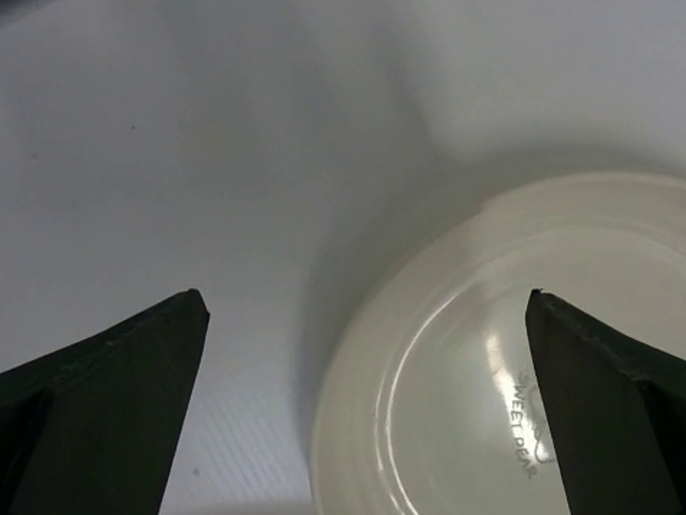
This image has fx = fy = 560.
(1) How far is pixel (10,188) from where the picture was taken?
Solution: 19.9 cm
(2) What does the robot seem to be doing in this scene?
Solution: It seems to be positioning its open gripper near a plate, perhaps to pick it up.
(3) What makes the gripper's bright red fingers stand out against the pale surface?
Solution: The gripper's fingers are not bright red; they are black or very dark.
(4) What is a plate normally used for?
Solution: A plate is normally used for serving or holding food.
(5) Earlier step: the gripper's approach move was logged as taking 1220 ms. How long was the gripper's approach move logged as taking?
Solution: The approach move was logged as taking 1220 ms.
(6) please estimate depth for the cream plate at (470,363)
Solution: 20.8 cm
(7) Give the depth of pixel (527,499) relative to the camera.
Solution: 22.0 cm
